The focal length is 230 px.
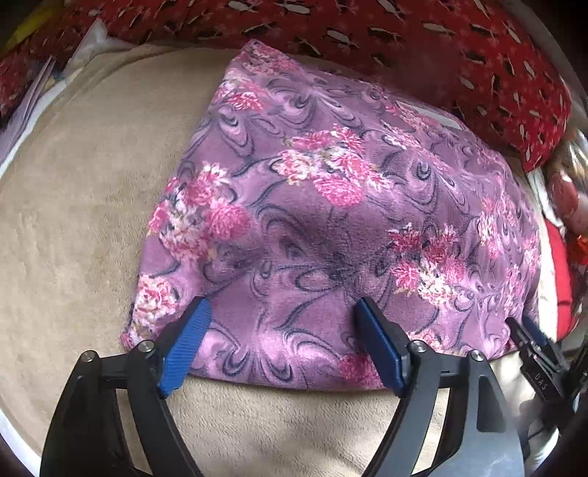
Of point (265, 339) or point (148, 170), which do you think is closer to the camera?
point (265, 339)

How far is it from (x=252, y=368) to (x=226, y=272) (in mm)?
51

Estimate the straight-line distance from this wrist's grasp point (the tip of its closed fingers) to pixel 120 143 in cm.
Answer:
18.6

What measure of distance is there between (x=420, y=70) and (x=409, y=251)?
331 millimetres

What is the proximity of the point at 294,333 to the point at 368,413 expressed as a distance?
0.08 metres

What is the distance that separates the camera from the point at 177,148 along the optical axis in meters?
0.15

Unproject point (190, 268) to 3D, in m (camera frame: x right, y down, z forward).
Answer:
(-0.050, 0.014, 0.111)

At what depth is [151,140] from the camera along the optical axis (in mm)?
147

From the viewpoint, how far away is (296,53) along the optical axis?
263mm

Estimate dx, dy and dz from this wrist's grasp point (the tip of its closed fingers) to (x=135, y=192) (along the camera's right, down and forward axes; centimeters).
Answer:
(-10.6, -7.0, 0.2)

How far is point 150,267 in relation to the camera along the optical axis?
105 mm

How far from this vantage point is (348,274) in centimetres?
12.0

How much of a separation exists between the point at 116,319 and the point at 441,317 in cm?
21.1

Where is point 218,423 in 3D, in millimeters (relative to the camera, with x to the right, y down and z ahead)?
(-36, 98, 89)

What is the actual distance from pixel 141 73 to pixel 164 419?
0.34 m

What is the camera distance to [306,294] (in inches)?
4.52

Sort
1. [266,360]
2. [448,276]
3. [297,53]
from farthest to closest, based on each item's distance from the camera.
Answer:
1. [297,53]
2. [448,276]
3. [266,360]

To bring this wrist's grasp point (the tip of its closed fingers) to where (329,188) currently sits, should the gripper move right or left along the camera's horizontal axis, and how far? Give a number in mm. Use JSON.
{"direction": "right", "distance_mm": 23}

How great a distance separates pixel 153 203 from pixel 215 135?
0.196ft

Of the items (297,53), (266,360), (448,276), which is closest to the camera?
(266,360)

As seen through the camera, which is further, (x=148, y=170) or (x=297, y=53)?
(x=297, y=53)

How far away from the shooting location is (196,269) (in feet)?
0.37

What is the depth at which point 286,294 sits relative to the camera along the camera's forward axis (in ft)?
0.37

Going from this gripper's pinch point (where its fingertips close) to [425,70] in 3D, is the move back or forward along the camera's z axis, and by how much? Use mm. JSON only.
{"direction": "forward", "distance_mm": 100}

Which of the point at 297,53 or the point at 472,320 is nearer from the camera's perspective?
the point at 472,320

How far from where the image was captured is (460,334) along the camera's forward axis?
11.4 cm

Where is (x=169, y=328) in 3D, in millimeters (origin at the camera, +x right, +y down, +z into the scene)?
(-48, 36, 81)
